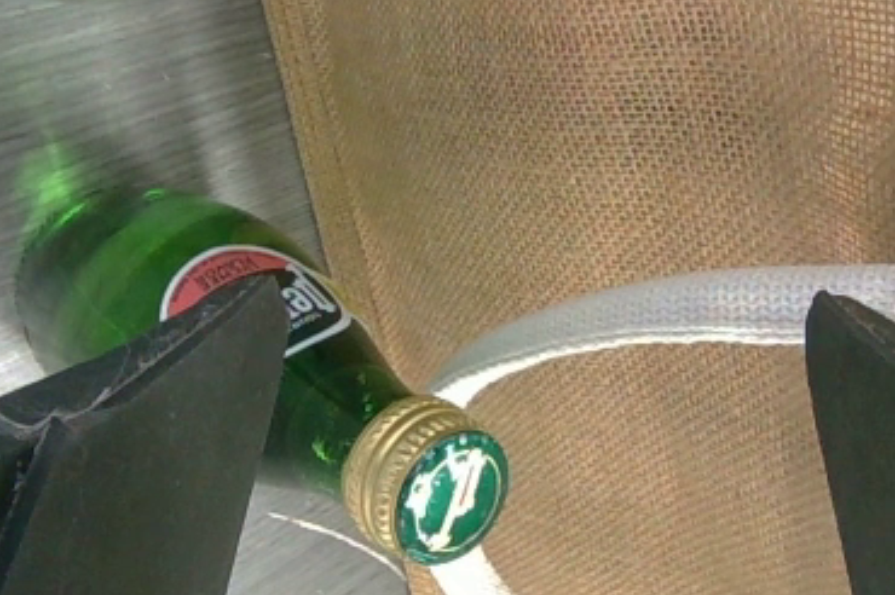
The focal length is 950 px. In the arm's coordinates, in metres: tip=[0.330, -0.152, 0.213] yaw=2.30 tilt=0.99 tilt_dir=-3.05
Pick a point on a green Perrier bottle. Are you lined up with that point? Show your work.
Green Perrier bottle: pixel (117, 262)
Spot straight below the gripper: (206, 200)
Gap right in the picture: about -0.025 m
Gap up in the picture: about -0.013 m
Picture right, in the arm's axes = (cos(yaw), sin(yaw)) = (cos(2.30), sin(2.30)) = (-0.666, 0.746)
Picture up, in the arm's axes = (-sin(yaw), cos(yaw)) = (-0.746, -0.666)
Move = gap right * picture right + gap up * picture up = -0.025 * (-0.666, 0.746) + (-0.013) * (-0.746, -0.666) = (0.026, -0.010) m
Goal = tip + move = (0.330, -0.152) + (0.026, -0.010) = (0.356, -0.162) m
Distance to move = sqrt(0.026^2 + (-0.010)^2) = 0.028 m
Lined up (within 0.02 m)? 0.028 >= 0.02, so no
